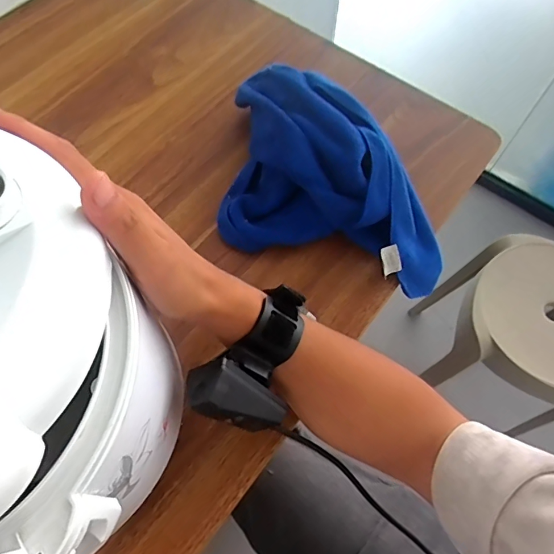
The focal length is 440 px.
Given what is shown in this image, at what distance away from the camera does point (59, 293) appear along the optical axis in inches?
7.21

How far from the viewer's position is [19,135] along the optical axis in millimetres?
228

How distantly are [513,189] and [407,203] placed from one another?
104.6 centimetres

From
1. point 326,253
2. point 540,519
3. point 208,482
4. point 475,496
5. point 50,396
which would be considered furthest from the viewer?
point 326,253

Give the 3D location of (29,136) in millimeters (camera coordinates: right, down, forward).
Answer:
(-130, -74, 230)

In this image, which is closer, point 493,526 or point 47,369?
point 47,369

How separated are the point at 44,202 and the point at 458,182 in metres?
0.52

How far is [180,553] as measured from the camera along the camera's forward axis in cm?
32.0

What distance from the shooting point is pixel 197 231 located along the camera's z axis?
429 mm

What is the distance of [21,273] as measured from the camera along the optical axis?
0.17 meters

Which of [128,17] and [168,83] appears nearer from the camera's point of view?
[168,83]

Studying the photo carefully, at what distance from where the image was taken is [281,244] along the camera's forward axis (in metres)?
0.43

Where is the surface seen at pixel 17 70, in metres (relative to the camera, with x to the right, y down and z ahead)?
(-0.314, -0.249, 0.528)

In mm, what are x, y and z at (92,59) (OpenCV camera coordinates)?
(-231, -272, 546)

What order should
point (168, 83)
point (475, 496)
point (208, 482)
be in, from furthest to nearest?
1. point (168, 83)
2. point (208, 482)
3. point (475, 496)

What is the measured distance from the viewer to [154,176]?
1.518 feet

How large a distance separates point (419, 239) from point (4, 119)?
0.34m

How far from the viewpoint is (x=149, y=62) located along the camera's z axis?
542mm

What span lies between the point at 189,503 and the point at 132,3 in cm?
62.0

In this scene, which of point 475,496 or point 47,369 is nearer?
point 47,369

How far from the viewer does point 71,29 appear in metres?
0.57

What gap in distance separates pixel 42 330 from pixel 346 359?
0.670ft

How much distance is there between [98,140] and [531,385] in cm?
70.1
